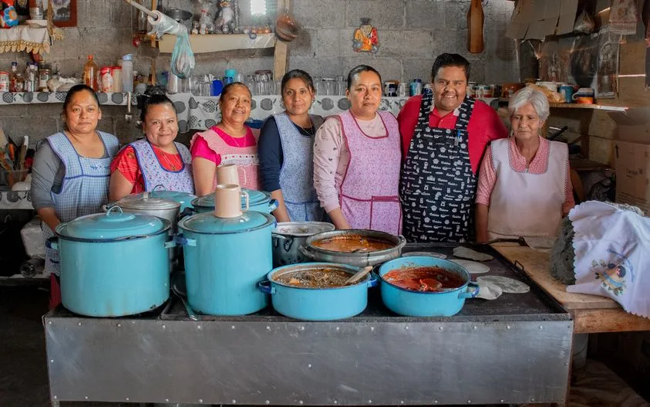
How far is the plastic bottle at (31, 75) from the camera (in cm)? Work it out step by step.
Edges: (31, 62), (30, 92)
Physical span parallel to the image plane ≈ 27.6 cm
Span in pixels = √((31 − 30)² + (92 − 62)²) = 30 px
Focal length ≈ 540 px
Distance from the camera = focal length × physical span ÷ span in pixels = 540 × 27.6 ÷ 30 = 496.8 cm
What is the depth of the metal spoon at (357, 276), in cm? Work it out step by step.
Edges: (346, 285), (372, 266)
Physical span parallel to the image plane ≈ 10.5 cm
Span in pixels = √((372 − 346)² + (285 − 266)²) = 32 px
Distance from the camera = focal length × physical span ÷ span in pixels = 540 × 10.5 ÷ 32 = 177.2 cm
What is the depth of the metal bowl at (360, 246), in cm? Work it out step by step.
Edges: (300, 248), (402, 248)
Physical span parallel to the image plane ≈ 35.9 cm
Span in pixels = 402 − 300 = 102 px
Distance from the camera = focal length × physical span ÷ span in pixels = 540 × 35.9 ÷ 102 = 190.1 cm
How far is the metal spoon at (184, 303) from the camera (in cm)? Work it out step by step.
Edges: (172, 284), (196, 320)
Physical span parallel to the image plane ≈ 14.5 cm
Span in pixels = √((196 − 172)² + (320 − 284)²) = 43 px
Distance from the camera = focal length × physical span ÷ span in pixels = 540 × 14.5 ÷ 43 = 182.1 cm
